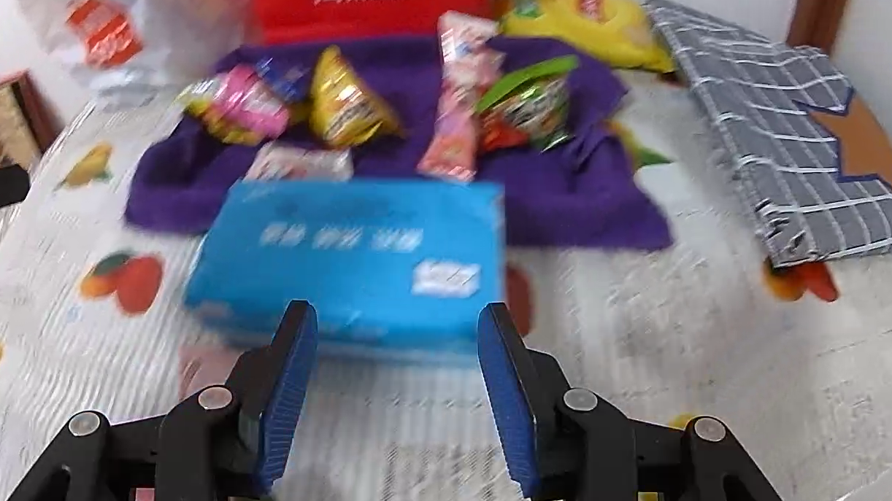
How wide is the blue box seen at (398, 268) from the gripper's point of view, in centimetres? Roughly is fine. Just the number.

9

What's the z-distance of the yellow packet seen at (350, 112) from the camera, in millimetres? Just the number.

317

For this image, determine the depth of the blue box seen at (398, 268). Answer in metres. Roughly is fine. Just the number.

0.20

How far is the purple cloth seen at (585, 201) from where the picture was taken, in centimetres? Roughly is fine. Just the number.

25

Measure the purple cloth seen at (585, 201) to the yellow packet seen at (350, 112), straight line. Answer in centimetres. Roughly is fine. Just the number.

17

